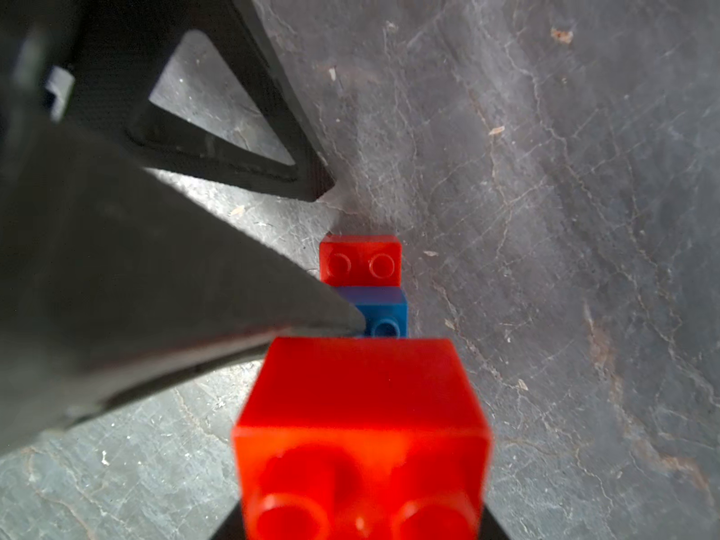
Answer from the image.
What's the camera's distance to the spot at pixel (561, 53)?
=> The camera is 118 millimetres from the spot at pixel (561, 53).
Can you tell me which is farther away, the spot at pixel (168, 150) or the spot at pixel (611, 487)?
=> The spot at pixel (611, 487) lies farther out.
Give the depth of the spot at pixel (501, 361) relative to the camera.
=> The depth is 147 millimetres.
